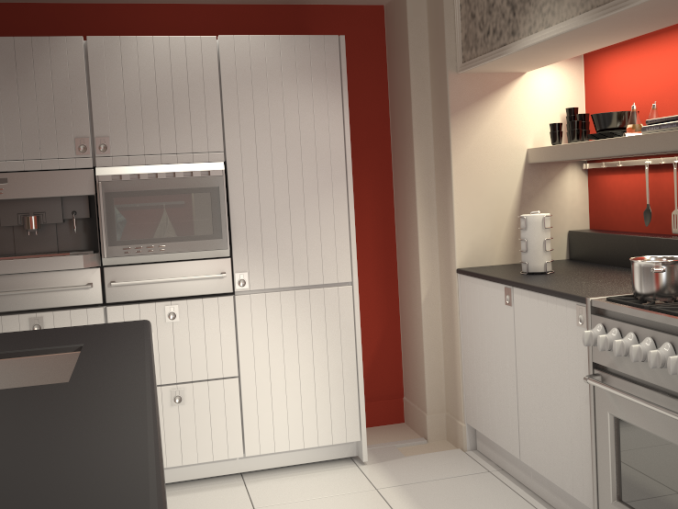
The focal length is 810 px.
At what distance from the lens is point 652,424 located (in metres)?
2.77

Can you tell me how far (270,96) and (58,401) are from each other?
2496 millimetres

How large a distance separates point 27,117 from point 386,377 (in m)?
2.60

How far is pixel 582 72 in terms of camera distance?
455 centimetres

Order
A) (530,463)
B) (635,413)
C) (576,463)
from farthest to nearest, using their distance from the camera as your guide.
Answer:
(530,463) > (576,463) > (635,413)

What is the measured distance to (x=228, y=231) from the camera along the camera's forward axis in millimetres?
4265

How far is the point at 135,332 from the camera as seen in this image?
283 cm

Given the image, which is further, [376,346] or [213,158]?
[376,346]

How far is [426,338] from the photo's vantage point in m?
4.72

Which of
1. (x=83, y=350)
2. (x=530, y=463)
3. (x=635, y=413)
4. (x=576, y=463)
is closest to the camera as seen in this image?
(x=83, y=350)

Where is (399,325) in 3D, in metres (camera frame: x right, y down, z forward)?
(0.38, 0.45, 5.13)

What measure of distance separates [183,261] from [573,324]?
192 cm

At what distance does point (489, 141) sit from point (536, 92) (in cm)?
39

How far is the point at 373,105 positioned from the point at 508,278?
165 centimetres

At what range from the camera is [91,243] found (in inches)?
163

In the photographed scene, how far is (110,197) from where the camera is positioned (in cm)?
394

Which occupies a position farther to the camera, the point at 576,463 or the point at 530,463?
the point at 530,463

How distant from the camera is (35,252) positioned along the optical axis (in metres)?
4.10

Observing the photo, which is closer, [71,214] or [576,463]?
[576,463]

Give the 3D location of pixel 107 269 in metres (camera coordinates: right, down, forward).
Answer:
(-1.12, 0.07, 3.99)

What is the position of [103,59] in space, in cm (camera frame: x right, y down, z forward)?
(-113, -93, 391)

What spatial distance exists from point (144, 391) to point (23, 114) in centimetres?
236

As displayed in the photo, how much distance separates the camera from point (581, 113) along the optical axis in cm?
456
